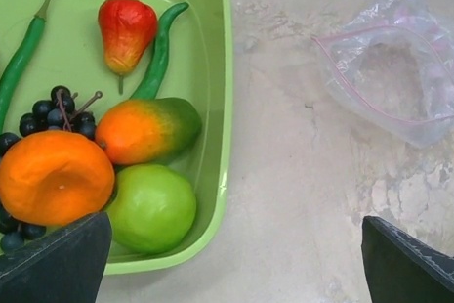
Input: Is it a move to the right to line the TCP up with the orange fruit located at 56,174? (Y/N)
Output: N
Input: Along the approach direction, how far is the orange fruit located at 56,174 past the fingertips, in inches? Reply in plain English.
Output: I'd say 4.4 inches.
